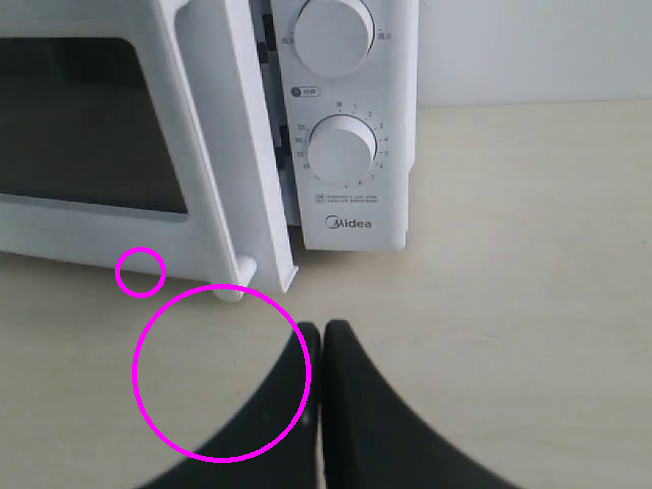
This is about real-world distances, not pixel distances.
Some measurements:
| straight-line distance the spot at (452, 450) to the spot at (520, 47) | 60.1 cm |
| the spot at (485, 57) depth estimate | 59.3 cm |
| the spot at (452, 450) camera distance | 6.7 cm |
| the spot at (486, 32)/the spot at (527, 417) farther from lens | the spot at (486, 32) |
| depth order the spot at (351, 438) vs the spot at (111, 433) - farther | the spot at (111, 433) |
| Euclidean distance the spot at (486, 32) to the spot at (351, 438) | 59.0 cm |
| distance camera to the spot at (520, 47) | 58.1 cm |
